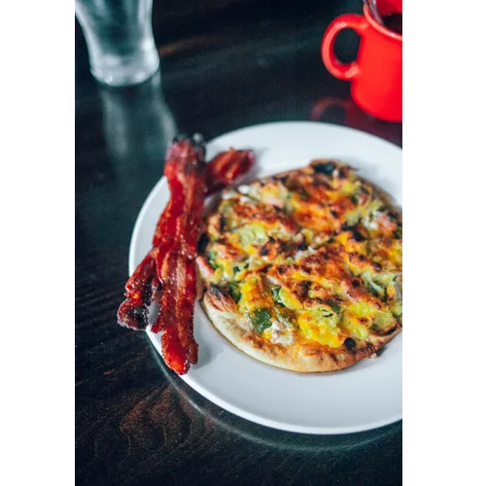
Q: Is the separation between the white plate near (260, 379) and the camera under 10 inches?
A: No.
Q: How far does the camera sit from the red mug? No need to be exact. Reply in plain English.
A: Maybe 28 inches.
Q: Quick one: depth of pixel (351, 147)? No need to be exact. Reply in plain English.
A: Its depth is about 28 inches.
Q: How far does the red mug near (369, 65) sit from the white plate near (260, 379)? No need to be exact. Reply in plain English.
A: The distance is about 12 inches.
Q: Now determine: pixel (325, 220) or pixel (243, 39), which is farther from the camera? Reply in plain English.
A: The farther one is pixel (243, 39).
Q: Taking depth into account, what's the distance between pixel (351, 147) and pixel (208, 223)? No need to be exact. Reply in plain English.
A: Approximately 6 inches.
